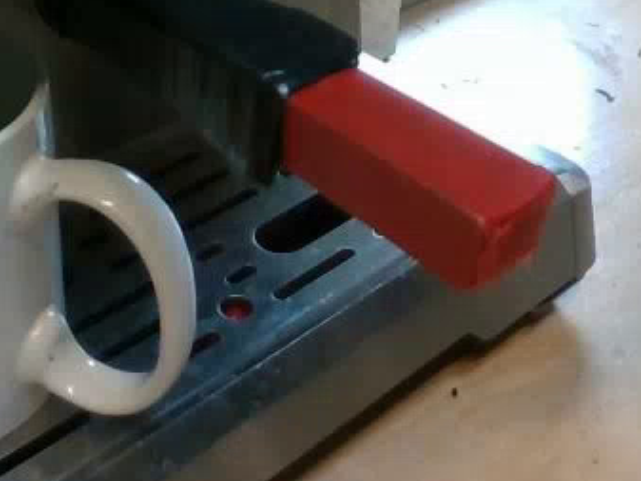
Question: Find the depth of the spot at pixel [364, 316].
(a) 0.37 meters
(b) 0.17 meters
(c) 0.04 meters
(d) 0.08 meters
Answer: a

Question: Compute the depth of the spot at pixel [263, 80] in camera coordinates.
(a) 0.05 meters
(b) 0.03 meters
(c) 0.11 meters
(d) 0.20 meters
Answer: d

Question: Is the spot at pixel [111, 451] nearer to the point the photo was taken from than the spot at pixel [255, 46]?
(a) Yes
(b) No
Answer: b

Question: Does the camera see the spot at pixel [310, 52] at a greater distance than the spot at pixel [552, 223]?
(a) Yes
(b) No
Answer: b

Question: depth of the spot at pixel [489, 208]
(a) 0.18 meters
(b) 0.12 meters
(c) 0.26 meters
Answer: a

